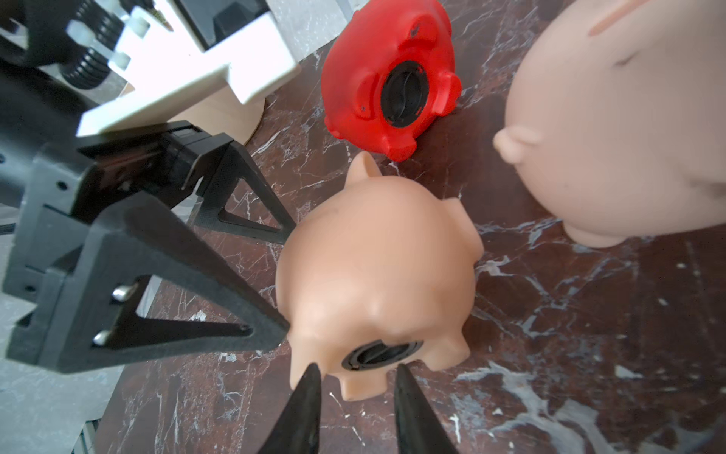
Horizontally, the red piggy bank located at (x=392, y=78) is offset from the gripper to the right.
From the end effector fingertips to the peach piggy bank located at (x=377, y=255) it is 4 cm.
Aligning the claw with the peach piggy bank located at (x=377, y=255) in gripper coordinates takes 1 cm right and 3 cm up.
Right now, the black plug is 3 cm from the gripper tips.
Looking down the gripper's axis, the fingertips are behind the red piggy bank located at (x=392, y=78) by 15 cm.
